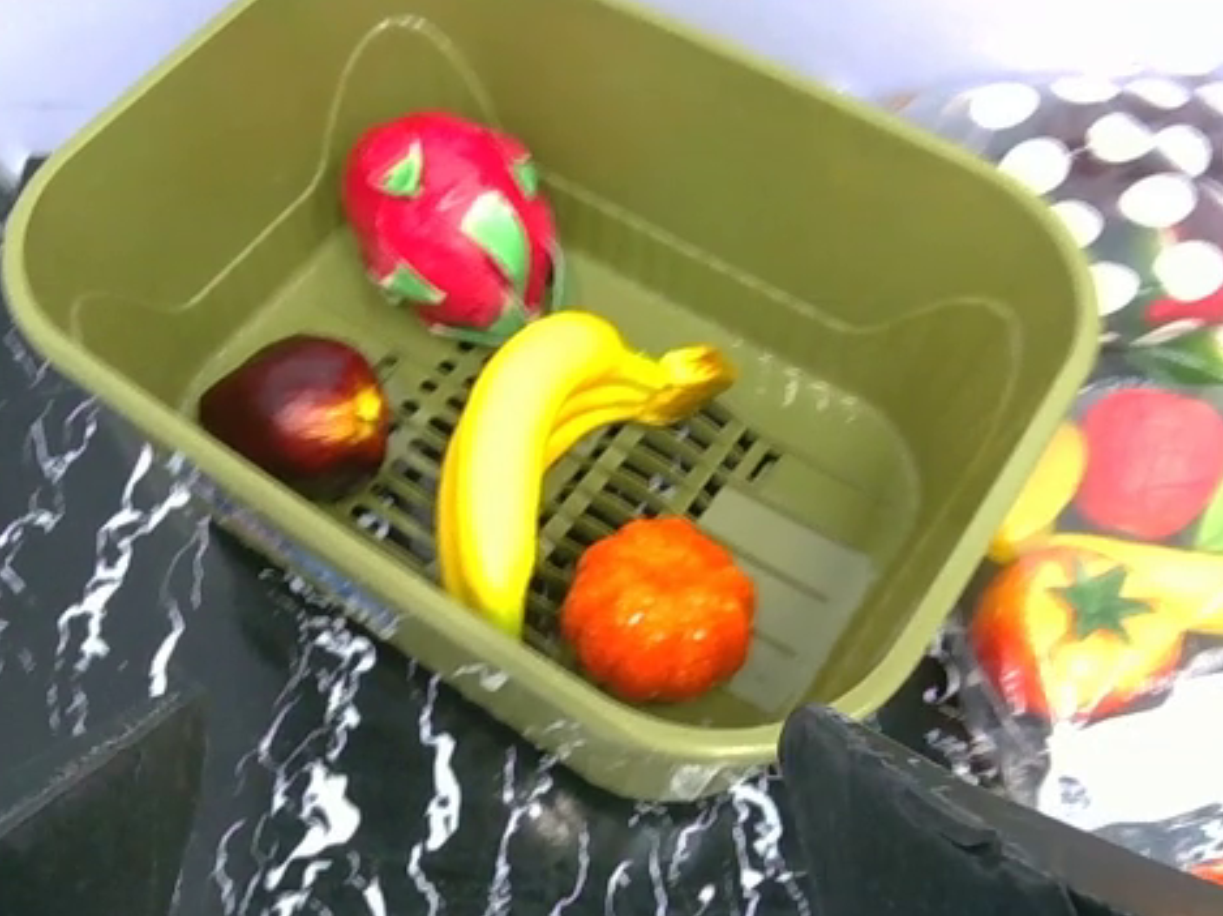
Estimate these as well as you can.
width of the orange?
approx. 8.0 centimetres
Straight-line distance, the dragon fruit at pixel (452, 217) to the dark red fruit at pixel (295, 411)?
approx. 11.6 centimetres
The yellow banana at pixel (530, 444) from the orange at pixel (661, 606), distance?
approx. 8.4 centimetres
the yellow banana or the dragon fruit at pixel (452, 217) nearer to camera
the yellow banana
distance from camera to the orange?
approx. 41.1 centimetres
